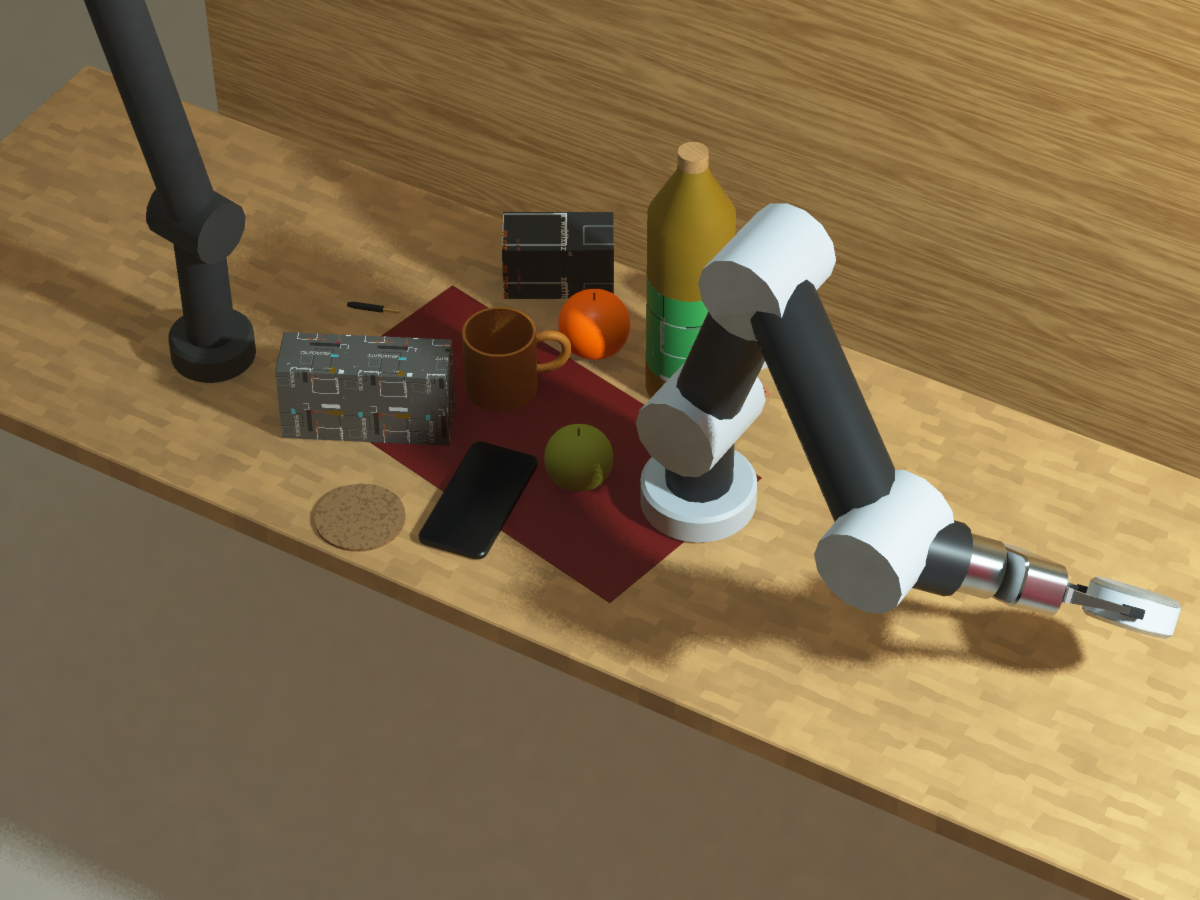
Operator: In this picture, how far from the camera is the box at pixel [557, 254]?
[A] 937 cm [B] 648 cm [C] 448 cm [D] 310 cm
Robot: D
Operator: Has the bottle at pixel [679, 259] got more than 440 cm of space between it and the camera?
[A] Yes [B] No
Robot: B
Operator: Which would the camera see as farther away: the spot at [252, 145] or the can at pixel [1152, 603]?
[A] the can at pixel [1152, 603] [B] the spot at [252, 145]
Robot: B
Operator: How far into the scene is the phone at pixel [478, 500], counting from the camera?
[A] 623 cm [B] 292 cm [C] 137 cm
Robot: B
Operator: need distance the bottle at pixel [679, 259] to the box at pixel [557, 254]
[A] 26 cm [B] 16 cm [C] 10 cm [D] 6 cm
Robot: A
Operator: please estimate depth for the spot at [833, 673]
[A] 127 cm [B] 277 cm [C] 86 cm [D] 187 cm
Robot: B
